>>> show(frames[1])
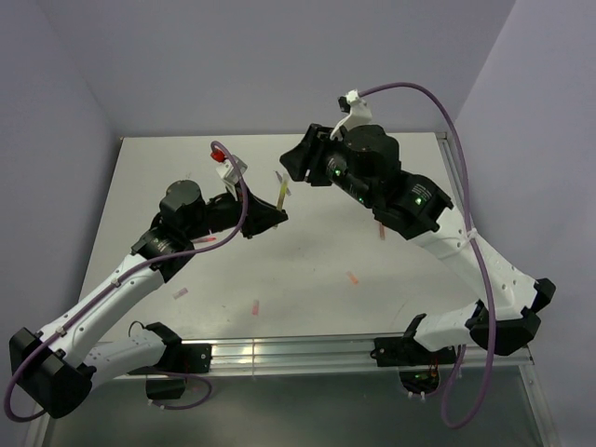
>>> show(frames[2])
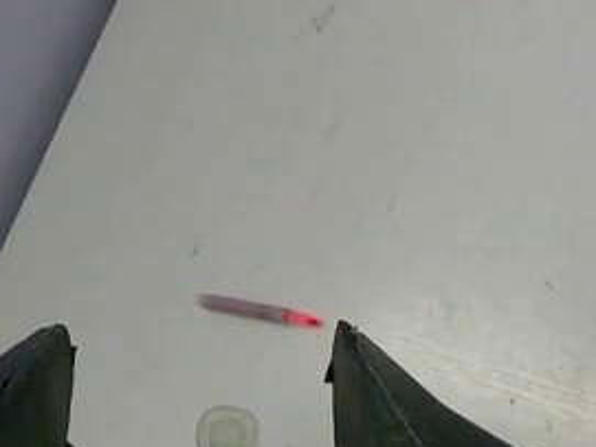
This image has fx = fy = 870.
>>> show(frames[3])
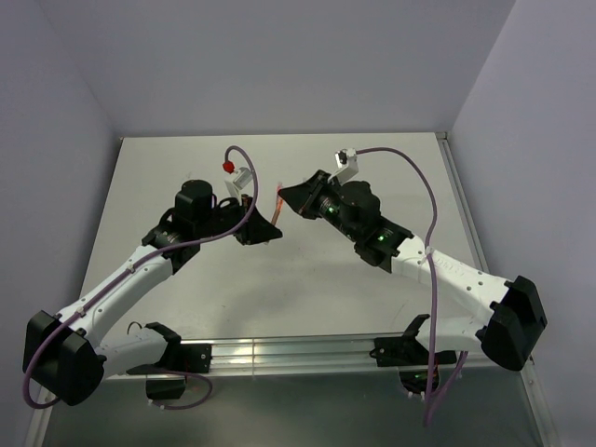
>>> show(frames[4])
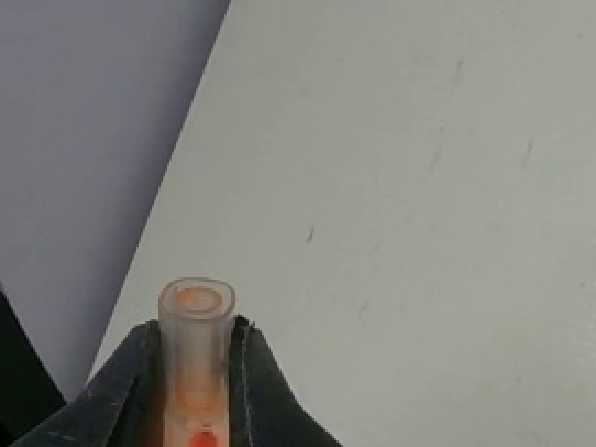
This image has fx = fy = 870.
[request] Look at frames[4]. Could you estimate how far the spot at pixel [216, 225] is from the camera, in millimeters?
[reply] 679 millimetres or so.
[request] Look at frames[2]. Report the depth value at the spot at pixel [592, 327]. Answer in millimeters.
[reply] It's 528 millimetres away.
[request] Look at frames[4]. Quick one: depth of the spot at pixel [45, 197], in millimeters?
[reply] 731 millimetres, roughly.
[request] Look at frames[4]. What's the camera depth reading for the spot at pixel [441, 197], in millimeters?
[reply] I'd say 517 millimetres.
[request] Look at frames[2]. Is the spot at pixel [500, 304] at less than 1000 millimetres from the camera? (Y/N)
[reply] Y.
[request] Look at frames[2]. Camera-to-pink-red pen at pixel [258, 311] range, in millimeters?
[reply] I'd estimate 640 millimetres.
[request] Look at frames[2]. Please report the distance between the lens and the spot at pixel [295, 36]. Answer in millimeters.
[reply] It's about 724 millimetres away.
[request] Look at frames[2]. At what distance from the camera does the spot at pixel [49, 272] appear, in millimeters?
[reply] 761 millimetres from the camera.
